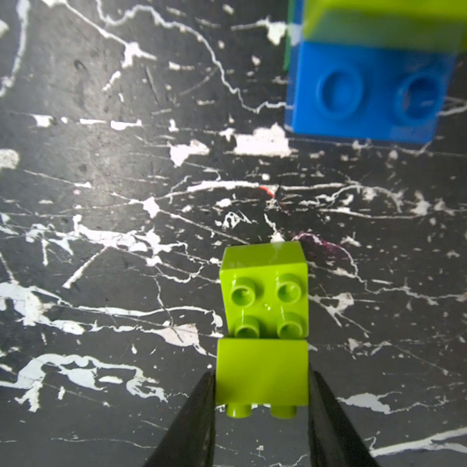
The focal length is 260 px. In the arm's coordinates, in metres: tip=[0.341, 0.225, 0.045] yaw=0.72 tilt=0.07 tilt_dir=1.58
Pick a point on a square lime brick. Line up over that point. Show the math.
Square lime brick: at (261, 367)
Where the gripper would land: (264, 385)
Gap right in the picture ~ -0.002 m
Gap up in the picture ~ 0.015 m
Picture right, in the arm's axes = (cos(yaw), sin(yaw)) = (cos(0.72), sin(0.72)) = (0.752, 0.659)
Picture up, in the arm's axes = (-sin(yaw), cos(yaw)) = (-0.659, 0.752)
Move = gap right * picture right + gap up * picture up = -0.002 * (0.752, 0.659) + 0.015 * (-0.659, 0.752) = (-0.011, 0.010) m
Target = tip + move = (0.341, 0.225) + (-0.011, 0.010) = (0.330, 0.235) m
Length of the move = sqrt((-0.011)**2 + 0.010**2) = 0.015 m
Lined up to begin with (within 0.02 m)? 0.015 < 0.02, so yes
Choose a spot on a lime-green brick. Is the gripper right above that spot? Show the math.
Lime-green brick: at (264, 271)
Where the gripper would land: (264, 385)
Gap right in the picture ~ 0.000 m
Gap up in the picture ~ 0.039 m
Picture right, in the arm's axes = (cos(yaw), sin(yaw)) = (cos(0.72), sin(0.72)) = (0.752, 0.659)
Picture up, in the arm's axes = (-sin(yaw), cos(yaw)) = (-0.659, 0.752)
Move = gap right * picture right + gap up * picture up = 0.000 * (0.752, 0.659) + 0.039 * (-0.659, 0.752) = (-0.026, 0.029) m
Target = tip + move = (0.341, 0.225) + (-0.026, 0.029) = (0.315, 0.254) m
Length of the move = sqrt((-0.026)**2 + 0.029**2) = 0.039 m
Lined up (within 0.02 m)? 0.039 >= 0.02, so no
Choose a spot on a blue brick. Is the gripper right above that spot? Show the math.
Blue brick: at (370, 93)
Where the gripper would land: (264, 385)
Gap right in the picture ~ 0.020 m
Gap up in the picture ~ 0.088 m
Picture right, in the arm's axes = (cos(yaw), sin(yaw)) = (cos(0.72), sin(0.72)) = (0.752, 0.659)
Picture up, in the arm's axes = (-sin(yaw), cos(yaw)) = (-0.659, 0.752)
Move = gap right * picture right + gap up * picture up = 0.020 * (0.752, 0.659) + 0.088 * (-0.659, 0.752) = (-0.043, 0.079) m
Target = tip + move = (0.341, 0.225) + (-0.043, 0.079) = (0.298, 0.304) m
Length of the move = sqrt((-0.043)**2 + 0.079**2) = 0.090 m
Lined up (within 0.02 m)? 0.090 >= 0.02, so no
